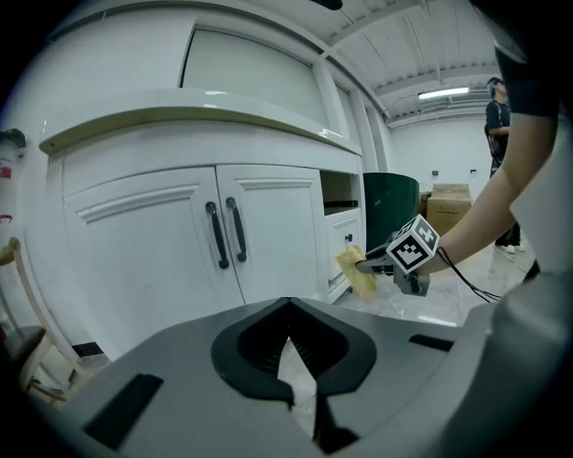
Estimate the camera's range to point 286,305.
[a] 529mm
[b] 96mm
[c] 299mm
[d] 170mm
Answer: [b]
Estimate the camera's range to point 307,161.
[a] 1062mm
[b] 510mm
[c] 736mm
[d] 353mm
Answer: [d]
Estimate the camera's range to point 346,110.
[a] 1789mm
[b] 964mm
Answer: [a]
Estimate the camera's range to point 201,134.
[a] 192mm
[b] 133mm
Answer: [a]
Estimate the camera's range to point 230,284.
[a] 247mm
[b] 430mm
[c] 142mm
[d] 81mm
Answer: [a]
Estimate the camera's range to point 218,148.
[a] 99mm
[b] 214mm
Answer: [b]
